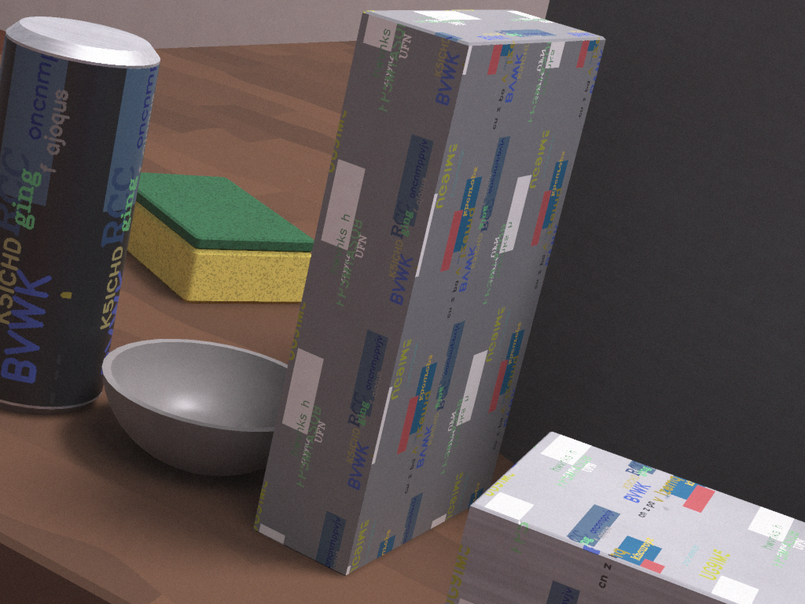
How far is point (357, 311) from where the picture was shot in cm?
49.7

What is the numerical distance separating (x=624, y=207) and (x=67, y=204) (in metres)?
0.20

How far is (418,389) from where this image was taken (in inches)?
20.23

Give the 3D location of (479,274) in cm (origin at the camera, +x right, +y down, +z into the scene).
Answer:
(2.5, -0.9, 52.3)

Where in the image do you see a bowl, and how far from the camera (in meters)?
(199,396), 0.603 meters

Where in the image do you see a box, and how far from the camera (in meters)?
(423,275), 0.489 meters

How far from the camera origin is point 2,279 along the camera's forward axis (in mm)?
562

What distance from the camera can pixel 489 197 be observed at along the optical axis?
50.9 centimetres

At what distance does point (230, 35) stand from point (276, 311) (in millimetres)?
3865

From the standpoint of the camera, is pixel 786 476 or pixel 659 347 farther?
pixel 659 347

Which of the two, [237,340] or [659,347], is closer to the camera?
[659,347]

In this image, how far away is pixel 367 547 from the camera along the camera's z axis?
0.52 m

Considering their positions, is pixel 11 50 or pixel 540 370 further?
pixel 540 370

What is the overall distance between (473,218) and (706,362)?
106mm

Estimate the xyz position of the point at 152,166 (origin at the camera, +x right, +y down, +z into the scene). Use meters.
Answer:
(-0.144, -0.078, 0.937)

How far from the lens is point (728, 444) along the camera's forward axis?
546 mm

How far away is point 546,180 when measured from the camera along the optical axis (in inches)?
21.37

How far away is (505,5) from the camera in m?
4.11

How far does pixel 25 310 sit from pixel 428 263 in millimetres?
157
